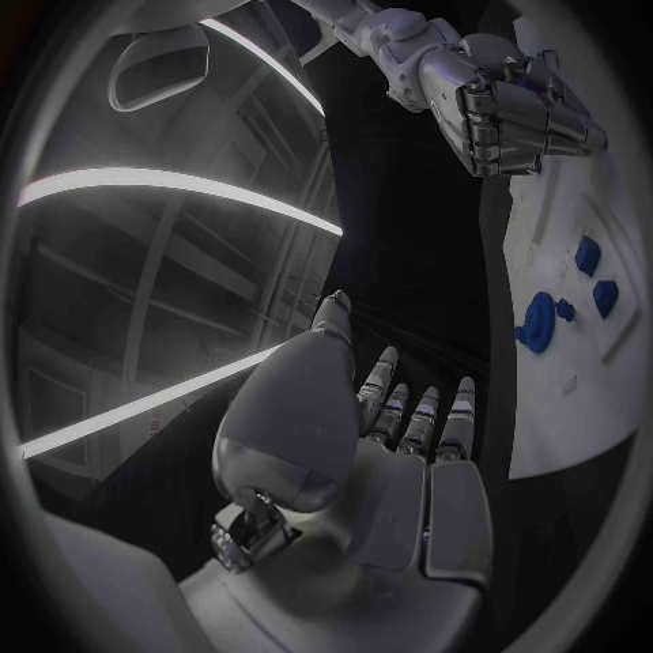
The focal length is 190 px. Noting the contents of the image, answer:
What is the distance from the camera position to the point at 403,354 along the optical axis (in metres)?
1.009

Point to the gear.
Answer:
[538, 323]
